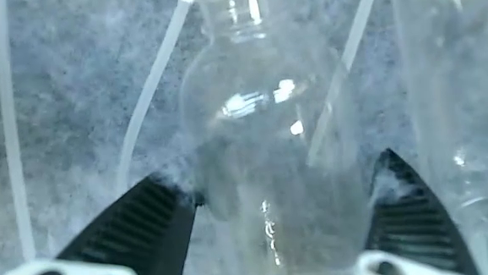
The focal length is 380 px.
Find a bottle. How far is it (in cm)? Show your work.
Position in the image: (269, 63)
Edge pixels: (197, 150), (351, 112)
Size in pixels = √((351 - 197)² + (150 - 112)²) = 159 px
Physical size ≈ 4.7 cm
Depth = focal length × physical size / size in pixels = 380 × 4.7 / 159 = 11.2 cm
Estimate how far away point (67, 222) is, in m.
0.140
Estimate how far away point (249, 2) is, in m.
0.101
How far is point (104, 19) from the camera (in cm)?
10.7
